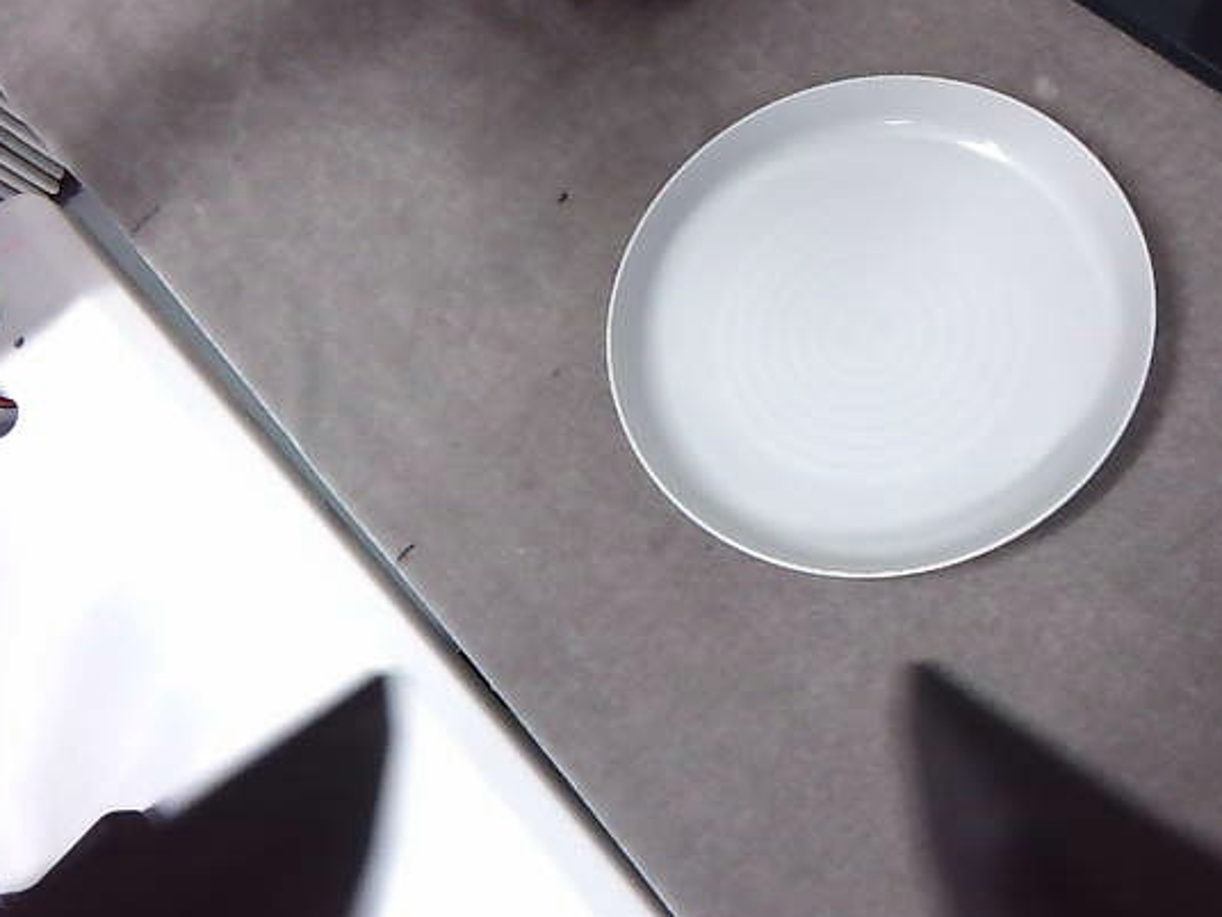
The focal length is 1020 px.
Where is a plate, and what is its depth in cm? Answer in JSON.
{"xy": [885, 299], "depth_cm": 37.2}
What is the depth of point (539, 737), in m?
0.369
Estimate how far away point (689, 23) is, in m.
0.433
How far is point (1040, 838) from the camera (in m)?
0.085
